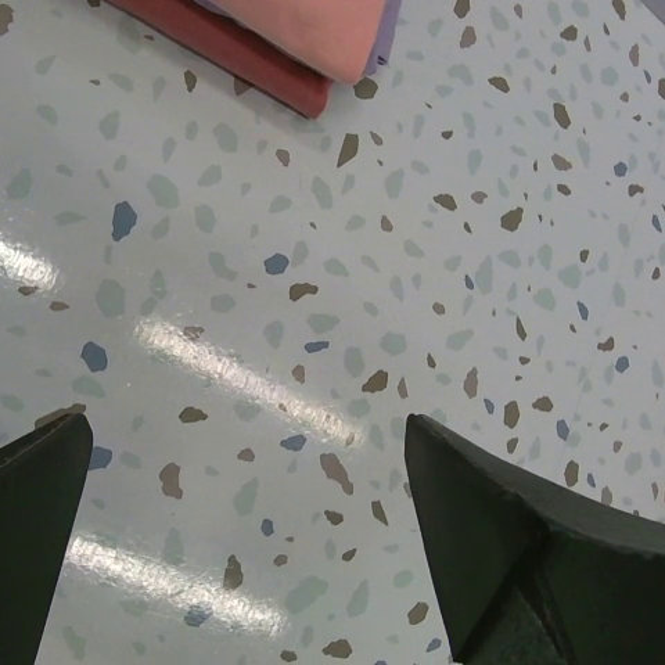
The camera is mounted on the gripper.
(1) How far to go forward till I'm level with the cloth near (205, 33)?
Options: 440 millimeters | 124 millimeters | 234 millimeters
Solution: 234 millimeters
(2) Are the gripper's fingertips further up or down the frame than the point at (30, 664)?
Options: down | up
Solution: up
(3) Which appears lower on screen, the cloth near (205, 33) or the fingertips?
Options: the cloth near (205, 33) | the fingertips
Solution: the fingertips
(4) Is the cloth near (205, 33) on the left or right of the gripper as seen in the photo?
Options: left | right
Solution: left
